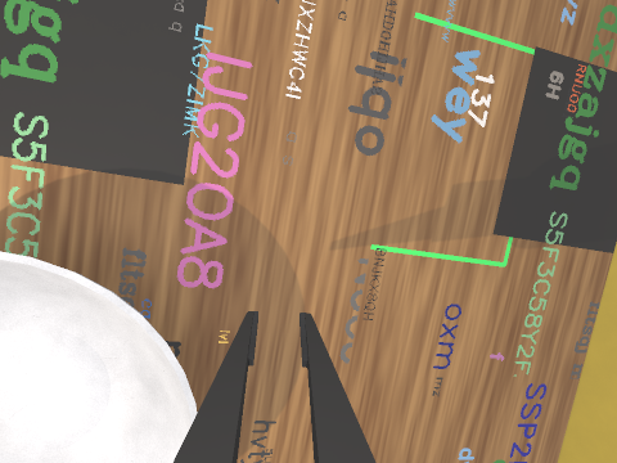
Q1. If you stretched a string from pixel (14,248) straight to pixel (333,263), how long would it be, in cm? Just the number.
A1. 17.3

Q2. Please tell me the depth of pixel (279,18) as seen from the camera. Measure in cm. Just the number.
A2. 17.1

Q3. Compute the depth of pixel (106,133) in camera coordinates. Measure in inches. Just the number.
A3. 6.0

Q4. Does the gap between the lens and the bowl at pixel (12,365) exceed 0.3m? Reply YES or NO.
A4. NO

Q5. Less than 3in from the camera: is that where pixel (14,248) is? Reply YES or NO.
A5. NO

